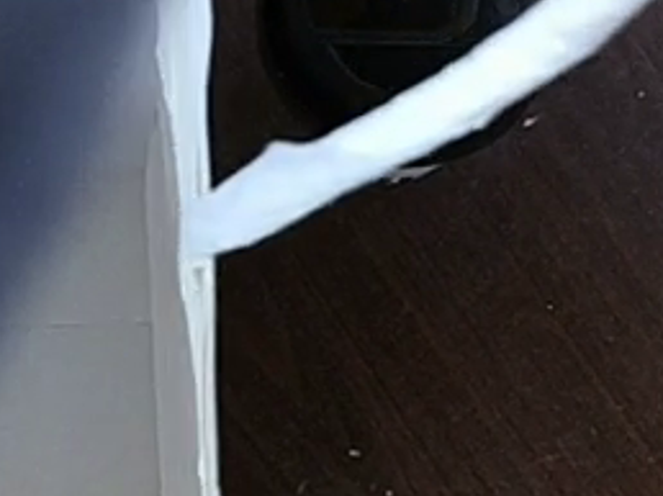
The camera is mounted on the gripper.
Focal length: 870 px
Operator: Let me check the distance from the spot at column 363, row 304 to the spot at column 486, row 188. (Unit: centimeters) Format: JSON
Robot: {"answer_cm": 7}
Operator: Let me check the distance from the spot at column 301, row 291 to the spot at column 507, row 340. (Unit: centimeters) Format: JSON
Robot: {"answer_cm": 9}
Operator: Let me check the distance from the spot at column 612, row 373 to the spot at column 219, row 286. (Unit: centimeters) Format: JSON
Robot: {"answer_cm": 16}
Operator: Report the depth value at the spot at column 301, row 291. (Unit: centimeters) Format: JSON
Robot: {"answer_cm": 35}
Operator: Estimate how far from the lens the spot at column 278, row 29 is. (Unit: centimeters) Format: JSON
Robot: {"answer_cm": 25}
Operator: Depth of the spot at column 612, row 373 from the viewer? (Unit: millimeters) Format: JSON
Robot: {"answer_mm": 345}
